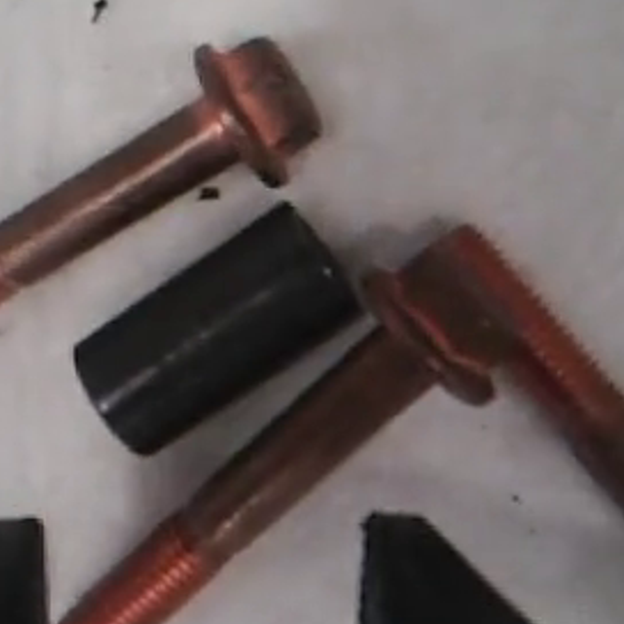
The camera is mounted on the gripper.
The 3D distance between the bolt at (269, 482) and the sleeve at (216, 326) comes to two centimetres.
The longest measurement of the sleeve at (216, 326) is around four centimetres.
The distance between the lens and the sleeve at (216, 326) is fourteen centimetres.
